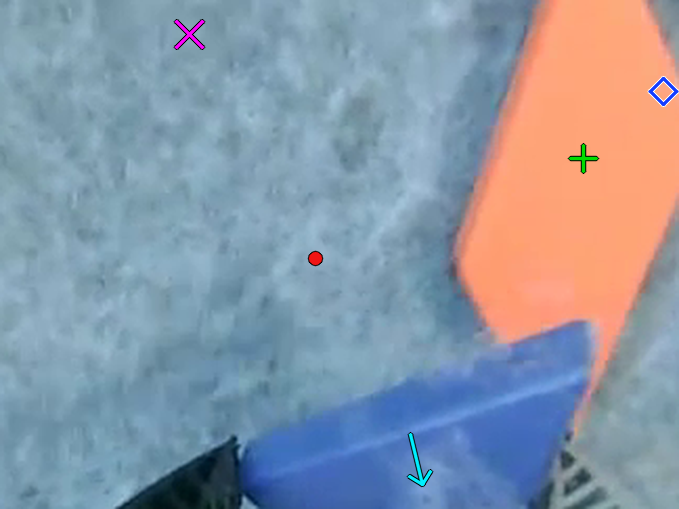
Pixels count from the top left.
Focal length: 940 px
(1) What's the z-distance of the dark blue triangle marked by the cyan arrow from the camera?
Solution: 4.7 inches
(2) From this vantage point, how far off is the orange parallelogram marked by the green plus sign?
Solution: 5.0 inches
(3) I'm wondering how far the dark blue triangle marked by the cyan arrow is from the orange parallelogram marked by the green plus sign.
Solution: 1.9 inches
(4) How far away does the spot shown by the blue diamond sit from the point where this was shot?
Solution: 4.9 inches
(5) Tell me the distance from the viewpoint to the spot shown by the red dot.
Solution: 5.5 inches
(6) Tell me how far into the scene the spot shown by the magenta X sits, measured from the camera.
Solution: 5.0 inches
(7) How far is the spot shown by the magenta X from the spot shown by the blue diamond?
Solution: 2.4 inches
